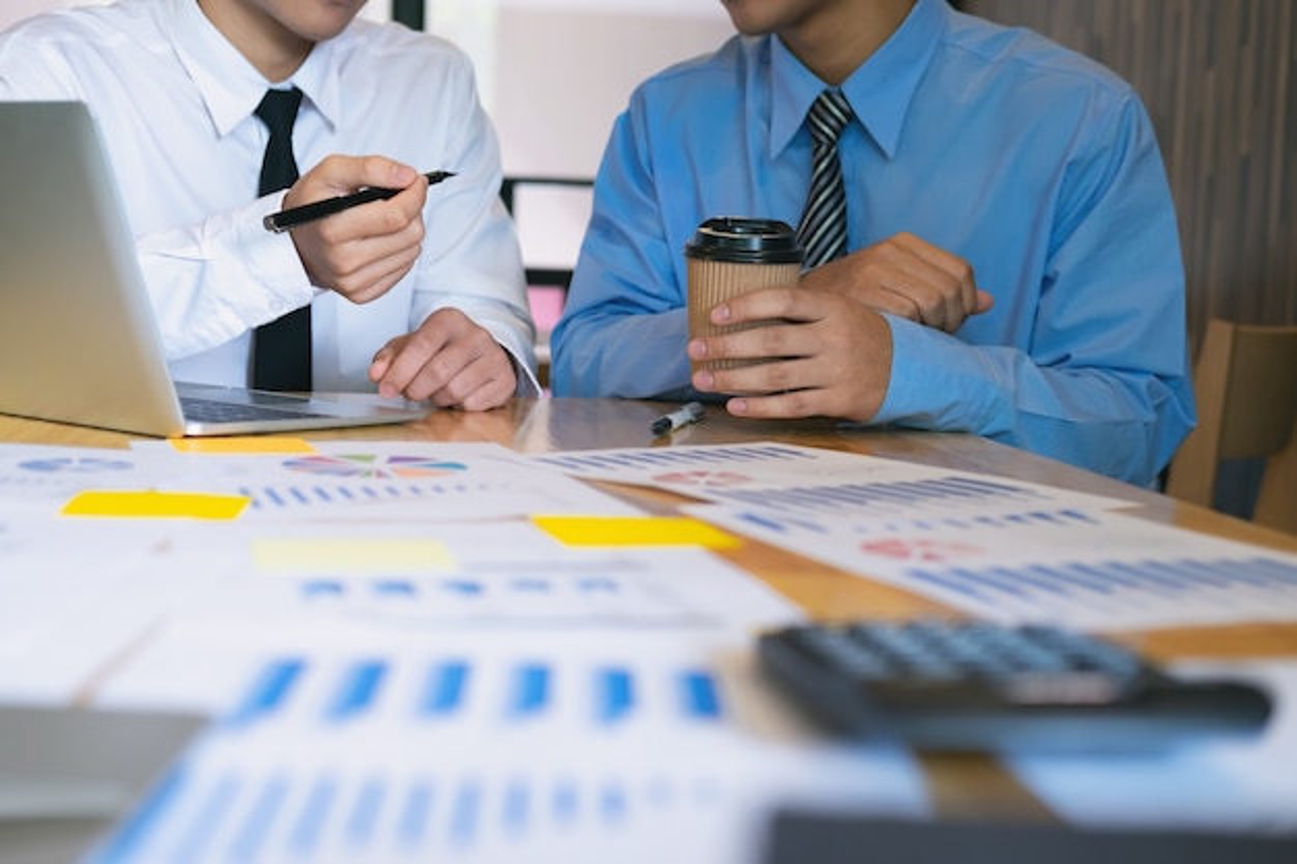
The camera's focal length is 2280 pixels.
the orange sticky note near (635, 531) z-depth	1.11m
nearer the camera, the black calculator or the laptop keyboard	the black calculator
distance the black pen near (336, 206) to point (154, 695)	0.68m
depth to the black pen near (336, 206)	1.50m
